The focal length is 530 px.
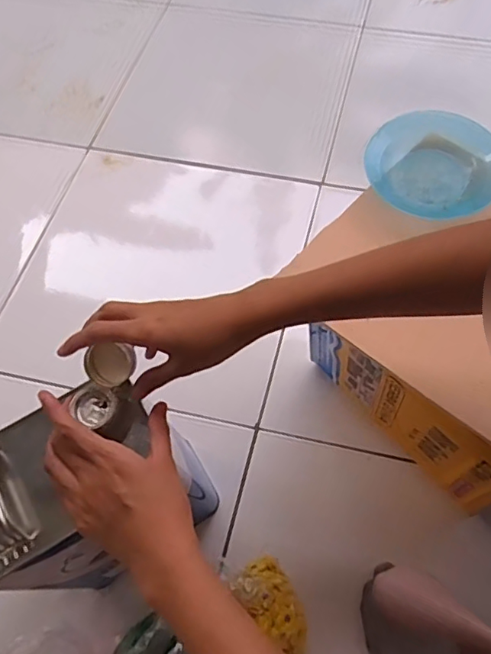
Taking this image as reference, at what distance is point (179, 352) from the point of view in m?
0.393

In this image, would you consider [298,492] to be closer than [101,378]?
No

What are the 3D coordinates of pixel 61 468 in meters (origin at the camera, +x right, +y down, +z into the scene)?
(-0.131, 0.103, 0.408)

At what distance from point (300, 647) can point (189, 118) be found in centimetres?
111.5

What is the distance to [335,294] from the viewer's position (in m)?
0.345

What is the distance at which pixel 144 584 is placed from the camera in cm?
36.2

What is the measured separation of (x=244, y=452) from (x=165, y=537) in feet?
0.951

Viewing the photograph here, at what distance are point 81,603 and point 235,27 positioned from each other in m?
0.982

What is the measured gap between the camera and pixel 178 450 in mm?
663

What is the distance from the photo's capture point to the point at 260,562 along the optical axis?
572 mm

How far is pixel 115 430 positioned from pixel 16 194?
57.5 centimetres

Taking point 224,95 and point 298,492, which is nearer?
point 298,492

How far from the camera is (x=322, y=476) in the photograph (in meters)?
0.631

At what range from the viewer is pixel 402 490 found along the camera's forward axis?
607 millimetres

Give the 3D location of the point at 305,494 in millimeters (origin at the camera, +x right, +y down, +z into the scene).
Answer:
(74, 196, 625)

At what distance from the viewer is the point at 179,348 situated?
0.392 meters

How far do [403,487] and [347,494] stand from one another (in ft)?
0.215

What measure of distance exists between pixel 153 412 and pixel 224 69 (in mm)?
928

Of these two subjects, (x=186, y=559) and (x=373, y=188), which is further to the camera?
(x=373, y=188)

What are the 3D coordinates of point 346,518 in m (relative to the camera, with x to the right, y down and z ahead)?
(0.119, 0.220, 0.605)

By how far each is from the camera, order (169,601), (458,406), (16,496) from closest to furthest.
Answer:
(169,601) → (458,406) → (16,496)

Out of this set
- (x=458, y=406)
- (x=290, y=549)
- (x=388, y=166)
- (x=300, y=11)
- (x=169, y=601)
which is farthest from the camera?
(x=300, y=11)

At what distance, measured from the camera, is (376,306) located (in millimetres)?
346
